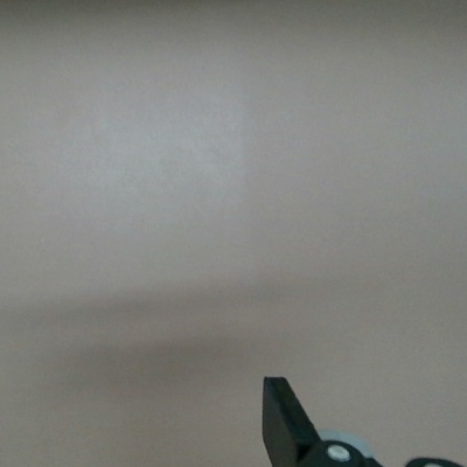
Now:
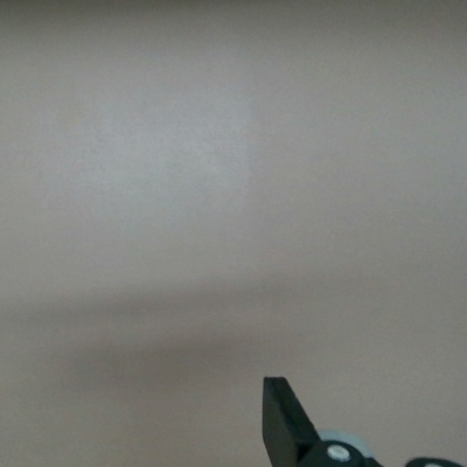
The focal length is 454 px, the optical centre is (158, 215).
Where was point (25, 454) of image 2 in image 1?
[20, 453]
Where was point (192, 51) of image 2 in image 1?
[188, 49]
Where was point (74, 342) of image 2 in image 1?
[69, 340]
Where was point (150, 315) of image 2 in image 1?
[145, 313]
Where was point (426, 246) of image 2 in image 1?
[421, 244]
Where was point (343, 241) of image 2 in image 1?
[339, 238]
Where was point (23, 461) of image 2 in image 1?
[19, 460]
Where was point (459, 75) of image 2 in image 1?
[454, 73]
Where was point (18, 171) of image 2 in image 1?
[13, 168]
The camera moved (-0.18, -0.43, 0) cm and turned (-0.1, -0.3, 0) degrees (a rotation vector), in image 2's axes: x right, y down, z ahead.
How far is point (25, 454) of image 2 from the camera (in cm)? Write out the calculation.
In image 1: (20, 453)
Lens distortion: small
Without the rotation = (20, 453) rotated by (0.1, 0.3, 0) degrees = (23, 452)
Shift in x = 23 - 25 = -2 px, too small to triangulate
Depth by eye: about 60.3 cm
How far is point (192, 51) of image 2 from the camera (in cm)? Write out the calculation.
In image 1: (188, 49)
Lens distortion: small
Without the rotation = (188, 49) rotated by (0.1, 0.3, 0) degrees = (190, 48)
Shift in y = 48 - 51 = -3 px, too small to triangulate
Depth by eye: about 59.0 cm
